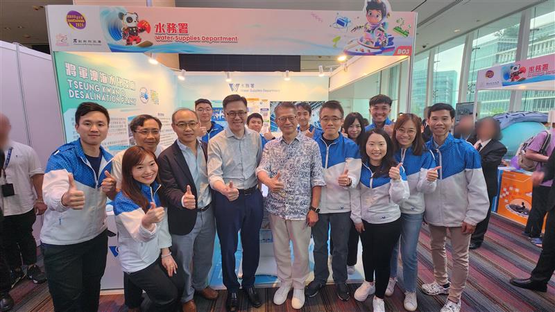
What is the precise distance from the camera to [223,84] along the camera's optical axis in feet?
18.2

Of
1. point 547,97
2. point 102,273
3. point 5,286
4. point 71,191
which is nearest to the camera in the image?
point 71,191

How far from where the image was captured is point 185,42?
2406 mm

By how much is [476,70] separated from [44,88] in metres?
9.74

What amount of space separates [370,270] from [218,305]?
1332 millimetres

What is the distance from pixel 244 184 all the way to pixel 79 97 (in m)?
2.15

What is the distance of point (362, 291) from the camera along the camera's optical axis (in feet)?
6.98

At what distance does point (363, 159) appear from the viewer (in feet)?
6.34

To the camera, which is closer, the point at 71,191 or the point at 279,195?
the point at 71,191

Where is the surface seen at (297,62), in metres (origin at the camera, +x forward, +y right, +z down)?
(7.19, 0.60, -2.74)

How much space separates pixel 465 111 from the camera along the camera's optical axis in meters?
6.08

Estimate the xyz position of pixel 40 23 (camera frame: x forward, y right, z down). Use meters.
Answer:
(6.51, -6.25, -3.49)

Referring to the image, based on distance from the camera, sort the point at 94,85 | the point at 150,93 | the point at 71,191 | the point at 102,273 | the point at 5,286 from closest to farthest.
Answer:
1. the point at 71,191
2. the point at 102,273
3. the point at 5,286
4. the point at 94,85
5. the point at 150,93

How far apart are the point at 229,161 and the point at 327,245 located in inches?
44.3

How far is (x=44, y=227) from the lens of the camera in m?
1.50

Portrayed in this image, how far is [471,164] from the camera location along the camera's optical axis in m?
1.83

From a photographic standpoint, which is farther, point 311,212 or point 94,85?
point 94,85

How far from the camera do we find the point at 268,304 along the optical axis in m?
2.13

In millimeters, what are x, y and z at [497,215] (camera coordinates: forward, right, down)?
(4141, 3694, 1006)

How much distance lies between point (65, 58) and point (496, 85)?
6.33m

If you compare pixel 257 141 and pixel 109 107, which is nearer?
pixel 257 141

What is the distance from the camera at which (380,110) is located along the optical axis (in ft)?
8.77

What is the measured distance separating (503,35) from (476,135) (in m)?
4.96
